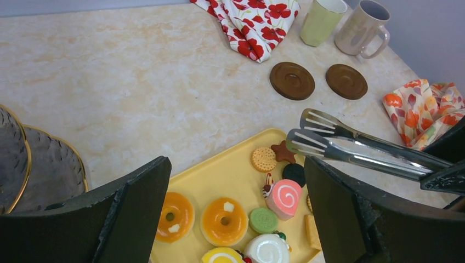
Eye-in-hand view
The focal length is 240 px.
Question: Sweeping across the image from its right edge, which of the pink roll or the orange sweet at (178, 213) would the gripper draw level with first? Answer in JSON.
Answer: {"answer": "the pink roll"}

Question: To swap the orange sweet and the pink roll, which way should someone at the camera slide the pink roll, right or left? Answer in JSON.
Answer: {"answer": "left"}

